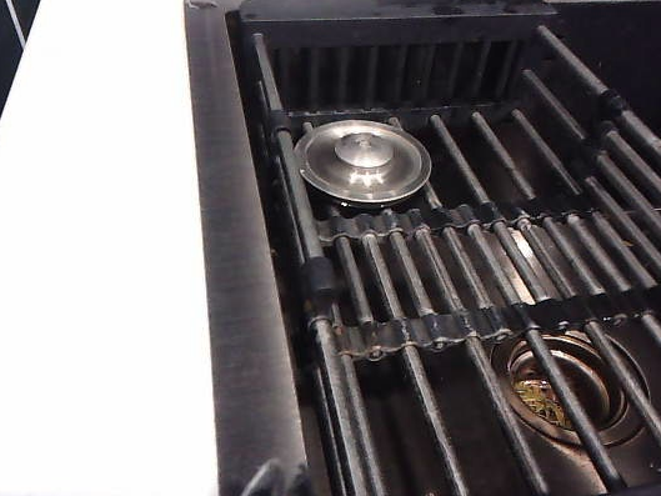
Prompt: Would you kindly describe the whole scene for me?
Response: A dark metal sink sits next to a bright white countertop, with a rack of metal rods laid across it. A shiny round metal piece rests on the rack, and an open drain with some yellowish bits inside is visible beneath the rods.

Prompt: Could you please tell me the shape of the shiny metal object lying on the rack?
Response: Round, like a disc

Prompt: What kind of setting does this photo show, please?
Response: A dark sink beside a white countertop

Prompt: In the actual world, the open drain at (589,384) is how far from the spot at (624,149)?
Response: 13.3 cm

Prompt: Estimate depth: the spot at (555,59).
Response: 37.3 cm

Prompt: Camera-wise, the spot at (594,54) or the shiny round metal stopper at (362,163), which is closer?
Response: The shiny round metal stopper at (362,163)

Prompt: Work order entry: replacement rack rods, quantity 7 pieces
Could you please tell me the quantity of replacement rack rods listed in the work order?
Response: The work order lists 7 pieces.

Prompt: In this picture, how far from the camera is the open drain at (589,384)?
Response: 27.4 cm

